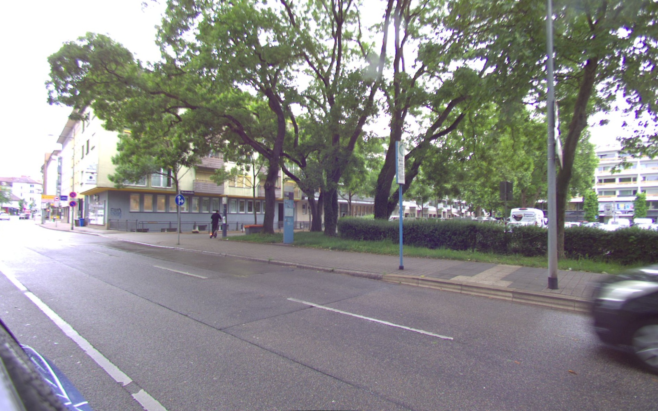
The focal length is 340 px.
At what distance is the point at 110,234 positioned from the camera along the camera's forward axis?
2593 centimetres

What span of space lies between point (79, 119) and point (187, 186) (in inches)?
871

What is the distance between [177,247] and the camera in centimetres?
1705

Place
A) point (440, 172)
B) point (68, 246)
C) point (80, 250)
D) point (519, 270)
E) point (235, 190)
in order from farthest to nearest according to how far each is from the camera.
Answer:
point (235, 190) → point (440, 172) → point (68, 246) → point (80, 250) → point (519, 270)

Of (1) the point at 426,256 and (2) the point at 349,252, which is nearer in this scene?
(1) the point at 426,256

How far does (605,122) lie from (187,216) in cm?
3625

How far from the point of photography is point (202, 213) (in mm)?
39482

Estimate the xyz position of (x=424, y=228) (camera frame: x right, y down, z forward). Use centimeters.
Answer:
(425, 102, 1450)

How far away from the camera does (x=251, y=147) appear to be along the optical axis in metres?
23.6

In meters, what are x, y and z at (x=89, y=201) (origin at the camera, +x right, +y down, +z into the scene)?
(-27.76, -0.27, 40.49)

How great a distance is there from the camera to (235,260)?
1238 centimetres

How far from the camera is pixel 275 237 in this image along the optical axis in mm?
18641

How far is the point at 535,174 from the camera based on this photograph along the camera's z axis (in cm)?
5327

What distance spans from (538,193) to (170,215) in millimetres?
52564

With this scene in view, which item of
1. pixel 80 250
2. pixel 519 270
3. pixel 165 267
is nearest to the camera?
pixel 519 270

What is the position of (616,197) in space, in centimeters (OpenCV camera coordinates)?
(6750, -158, 7903)

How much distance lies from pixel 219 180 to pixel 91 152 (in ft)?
42.3

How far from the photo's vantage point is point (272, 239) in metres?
17.9

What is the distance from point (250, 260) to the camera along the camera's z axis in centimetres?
1230

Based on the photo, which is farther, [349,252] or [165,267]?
[349,252]

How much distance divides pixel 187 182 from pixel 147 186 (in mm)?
4272

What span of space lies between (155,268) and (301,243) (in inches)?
273

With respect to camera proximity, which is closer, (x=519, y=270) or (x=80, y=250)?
(x=519, y=270)
